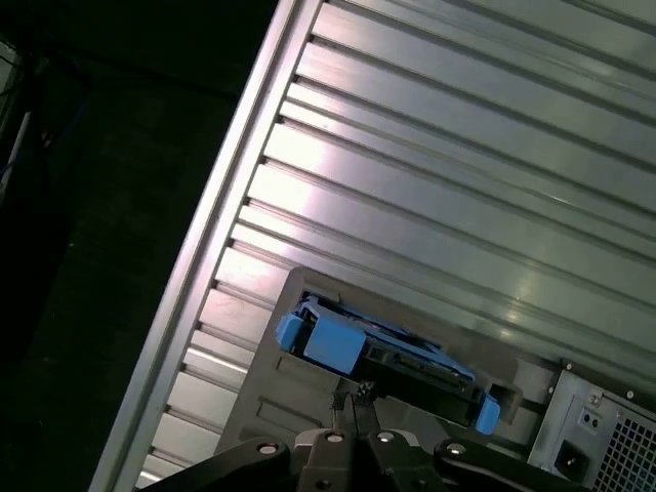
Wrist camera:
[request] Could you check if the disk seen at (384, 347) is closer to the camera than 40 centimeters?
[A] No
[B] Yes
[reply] [B] Yes
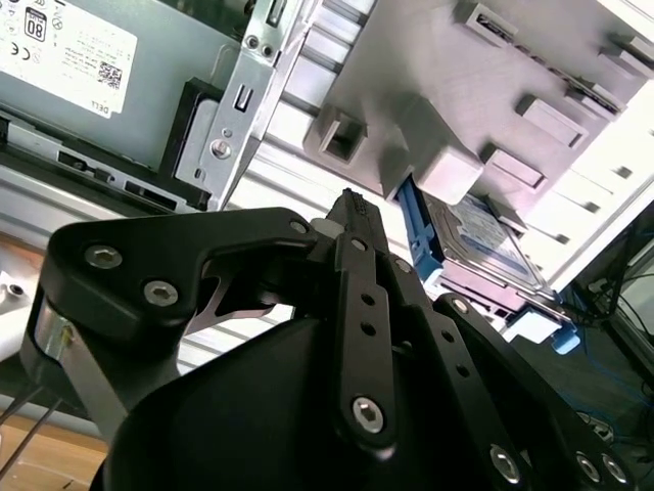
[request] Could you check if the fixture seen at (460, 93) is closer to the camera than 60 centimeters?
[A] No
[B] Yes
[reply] [B] Yes
